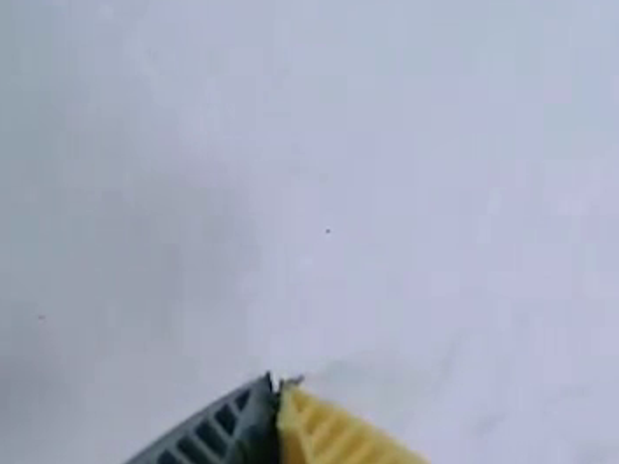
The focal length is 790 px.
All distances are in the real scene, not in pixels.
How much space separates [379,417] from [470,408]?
0.023 metres

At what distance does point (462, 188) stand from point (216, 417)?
11.7cm

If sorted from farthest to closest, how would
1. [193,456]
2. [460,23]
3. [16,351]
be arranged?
[460,23] → [16,351] → [193,456]

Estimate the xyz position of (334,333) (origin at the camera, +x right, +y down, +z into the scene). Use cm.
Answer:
(0.6, 2.5, 19.3)

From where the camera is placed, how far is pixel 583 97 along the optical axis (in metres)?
0.232

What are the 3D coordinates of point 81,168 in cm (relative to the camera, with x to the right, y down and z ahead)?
(-5.6, -1.6, 19.7)

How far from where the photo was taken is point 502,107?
225 mm

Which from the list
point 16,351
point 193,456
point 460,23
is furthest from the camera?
point 460,23

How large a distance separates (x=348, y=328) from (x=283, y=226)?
31mm

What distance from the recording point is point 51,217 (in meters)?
0.191

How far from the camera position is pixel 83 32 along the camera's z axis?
21.1cm

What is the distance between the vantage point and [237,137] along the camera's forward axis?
0.681 feet

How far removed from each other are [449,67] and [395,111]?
2.3 centimetres

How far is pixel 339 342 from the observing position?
0.192 meters

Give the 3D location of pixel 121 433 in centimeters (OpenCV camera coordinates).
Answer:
(-4.2, 4.5, 17.7)

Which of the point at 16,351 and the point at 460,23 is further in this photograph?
the point at 460,23

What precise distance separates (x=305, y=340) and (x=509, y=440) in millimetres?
55

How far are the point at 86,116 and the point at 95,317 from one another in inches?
2.08

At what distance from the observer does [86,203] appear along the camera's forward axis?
0.637ft

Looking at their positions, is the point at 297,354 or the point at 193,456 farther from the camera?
the point at 297,354

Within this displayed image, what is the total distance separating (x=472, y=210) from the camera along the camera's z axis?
0.212 m

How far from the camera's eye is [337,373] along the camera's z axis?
0.622 ft
